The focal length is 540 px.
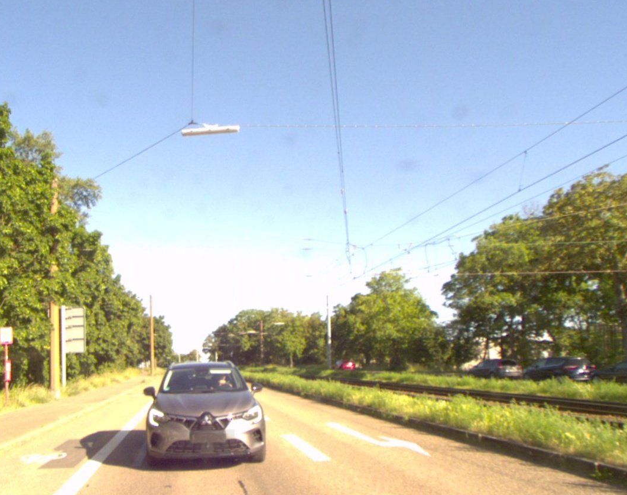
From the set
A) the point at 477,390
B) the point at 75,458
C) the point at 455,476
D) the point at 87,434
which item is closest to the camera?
the point at 455,476

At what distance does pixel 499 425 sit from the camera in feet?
34.5

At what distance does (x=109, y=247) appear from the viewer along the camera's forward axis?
4628cm

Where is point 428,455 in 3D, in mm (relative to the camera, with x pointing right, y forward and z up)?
(1907, 9279, -3521)

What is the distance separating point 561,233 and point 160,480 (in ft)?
128

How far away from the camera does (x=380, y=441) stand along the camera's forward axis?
10.7 meters

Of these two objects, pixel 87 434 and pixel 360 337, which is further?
pixel 360 337

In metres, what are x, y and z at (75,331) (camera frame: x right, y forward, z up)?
(-13.25, 27.88, -4.39)

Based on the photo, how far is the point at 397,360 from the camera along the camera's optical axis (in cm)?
7075

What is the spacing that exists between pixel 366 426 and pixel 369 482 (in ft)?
20.5

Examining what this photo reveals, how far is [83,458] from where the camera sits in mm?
8717

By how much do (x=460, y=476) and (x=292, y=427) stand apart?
6.01 metres

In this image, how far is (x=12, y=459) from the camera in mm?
8498

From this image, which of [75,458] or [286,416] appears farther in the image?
[286,416]

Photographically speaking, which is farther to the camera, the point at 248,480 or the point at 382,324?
the point at 382,324

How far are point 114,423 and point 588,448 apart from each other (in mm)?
11302

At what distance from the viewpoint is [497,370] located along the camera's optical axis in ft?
127

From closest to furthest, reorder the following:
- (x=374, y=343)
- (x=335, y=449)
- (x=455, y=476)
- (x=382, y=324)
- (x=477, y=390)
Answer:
1. (x=455, y=476)
2. (x=335, y=449)
3. (x=477, y=390)
4. (x=382, y=324)
5. (x=374, y=343)

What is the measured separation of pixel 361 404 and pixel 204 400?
352 inches

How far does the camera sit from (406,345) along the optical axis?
2684 inches

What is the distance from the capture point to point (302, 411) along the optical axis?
16953 millimetres

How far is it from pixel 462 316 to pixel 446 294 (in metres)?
6.61

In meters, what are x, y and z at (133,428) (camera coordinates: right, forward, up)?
(-4.69, 12.93, -4.63)
